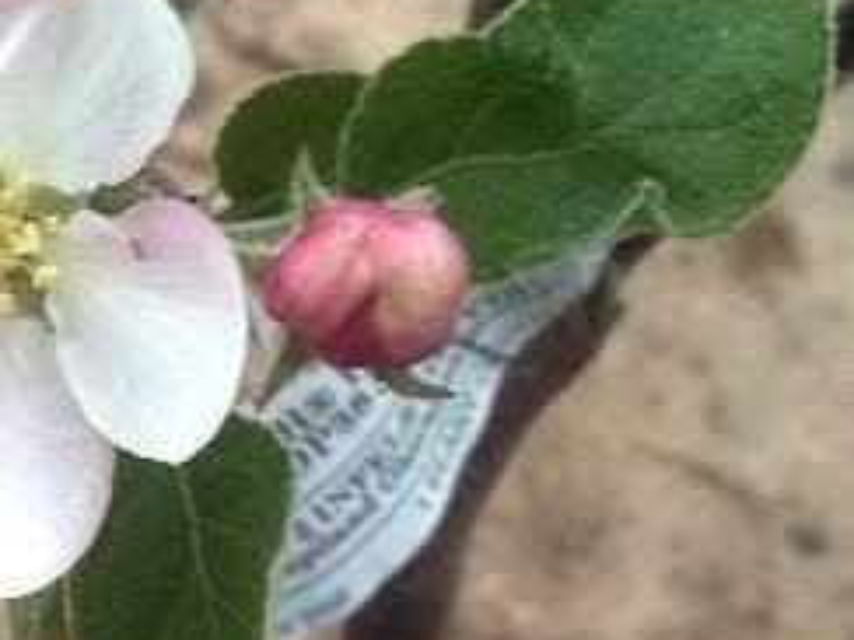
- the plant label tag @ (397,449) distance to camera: 0.344 metres
